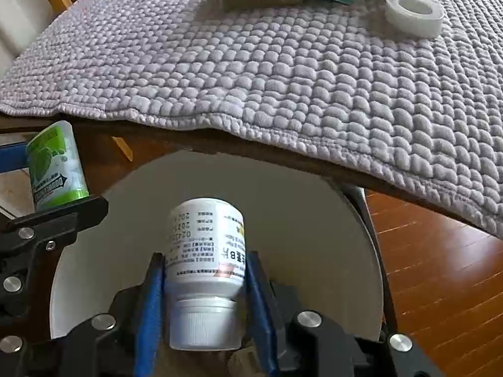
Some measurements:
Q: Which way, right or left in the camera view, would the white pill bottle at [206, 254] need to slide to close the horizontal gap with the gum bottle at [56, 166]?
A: left
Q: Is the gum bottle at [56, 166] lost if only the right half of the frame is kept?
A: yes
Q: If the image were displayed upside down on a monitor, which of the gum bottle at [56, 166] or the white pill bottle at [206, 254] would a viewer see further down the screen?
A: the gum bottle
